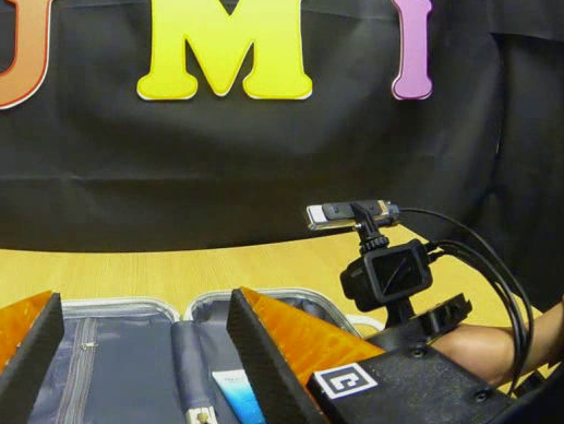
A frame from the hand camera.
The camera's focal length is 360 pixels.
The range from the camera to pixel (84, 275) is 20.1 in.
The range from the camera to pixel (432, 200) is 34.1 in.
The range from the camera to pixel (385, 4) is 24.6 in.
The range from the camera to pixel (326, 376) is 3.4 in.
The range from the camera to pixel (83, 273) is 20.3 in.
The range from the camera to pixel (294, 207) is 28.3 in.
